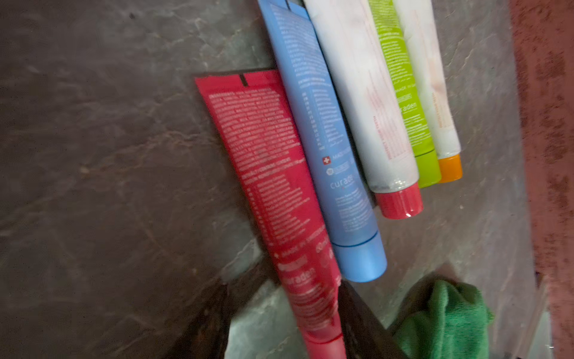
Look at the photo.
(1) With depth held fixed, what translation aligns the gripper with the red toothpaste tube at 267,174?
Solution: The alignment correction needed for the red toothpaste tube at 267,174 in the gripper frame is 0.9 cm left and 4.7 cm up.
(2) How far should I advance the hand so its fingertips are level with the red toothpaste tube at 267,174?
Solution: For the fingertips to be even with the red toothpaste tube at 267,174, the arm must advance 2.2 cm.
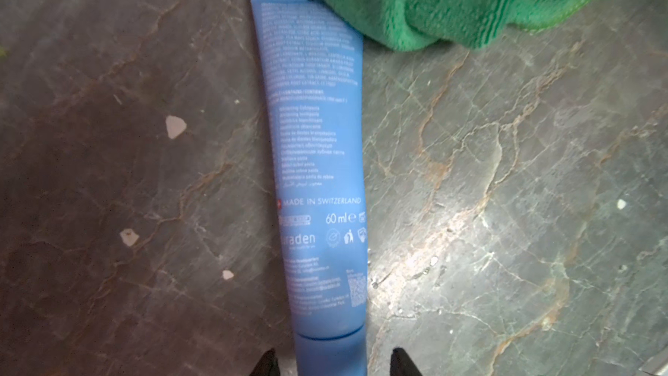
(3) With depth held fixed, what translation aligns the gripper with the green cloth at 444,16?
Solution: The alignment correction needed for the green cloth at 444,16 in the gripper frame is 3.8 cm right and 10.7 cm up.
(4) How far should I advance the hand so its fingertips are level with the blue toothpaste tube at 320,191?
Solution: For the fingertips to be even with the blue toothpaste tube at 320,191, the arm must advance 2.4 cm.
